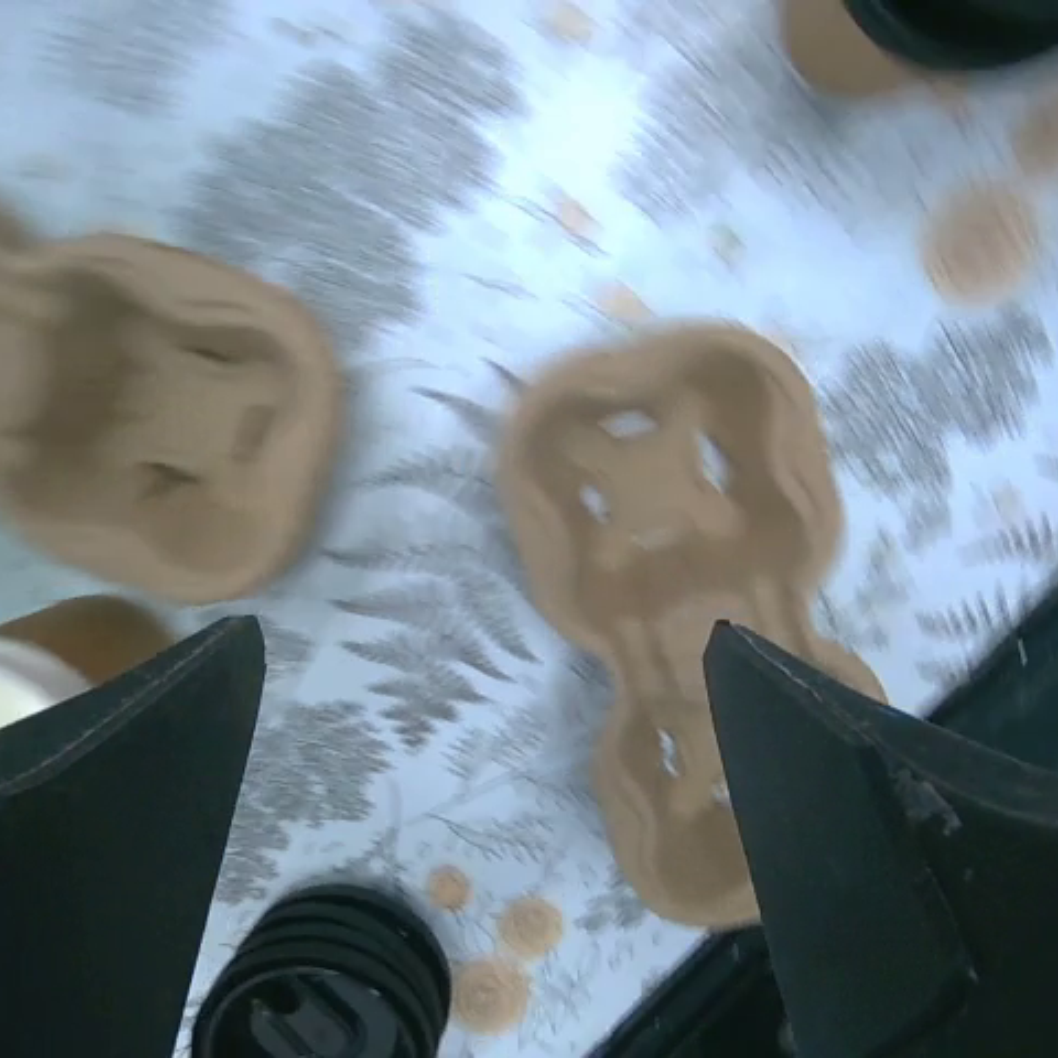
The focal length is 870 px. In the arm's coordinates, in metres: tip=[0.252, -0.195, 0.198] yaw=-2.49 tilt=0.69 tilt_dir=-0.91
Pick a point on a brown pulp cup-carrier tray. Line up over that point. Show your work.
Brown pulp cup-carrier tray: at (139, 397)
Spot straight below the gripper: (493, 495)
Error right in the image ≈ -0.123 m
Error up in the image ≈ 0.036 m
Image right, in the arm's axes = (cos(yaw), sin(yaw)) = (cos(-2.49), sin(-2.49)) = (-0.795, -0.606)
Image up, in the arm's axes = (-sin(yaw), cos(yaw)) = (0.606, -0.795)
Move = error right * image right + error up * image up = -0.123 * (-0.795, -0.606) + 0.036 * (0.606, -0.795) = (0.120, 0.046) m
Target = tip + move = (0.252, -0.195) + (0.120, 0.046) = (0.372, -0.149) m
Length of the move = sqrt(0.120^2 + 0.046^2) = 0.129 m
Lined up before moving (within 0.02 m)? 0.129 >= 0.02, so no
